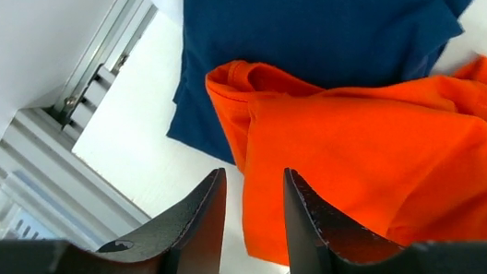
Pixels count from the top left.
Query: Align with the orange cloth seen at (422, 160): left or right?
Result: Right
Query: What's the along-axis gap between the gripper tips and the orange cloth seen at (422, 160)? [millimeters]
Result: 52mm
